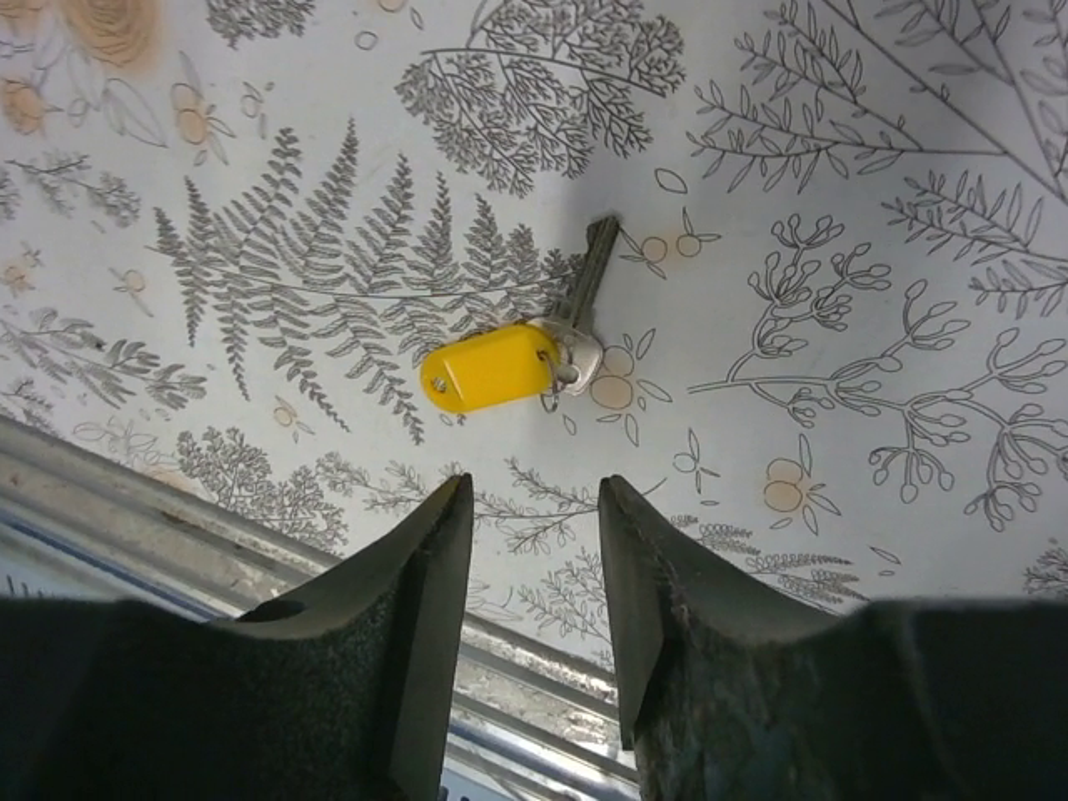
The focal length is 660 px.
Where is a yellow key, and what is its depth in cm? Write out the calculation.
Location: (491, 367)
Opposite edges: (481, 334), (498, 402)
Size in the image = sqrt((498 - 481)^2 + (402 - 334)^2) = 70 px
Real size: about 2.1 cm
Depth = focal length * real size / size in the image = 660 * 2.1 / 70 = 19.8 cm
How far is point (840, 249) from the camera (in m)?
0.158
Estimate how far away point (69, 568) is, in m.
0.327
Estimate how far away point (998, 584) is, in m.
0.178
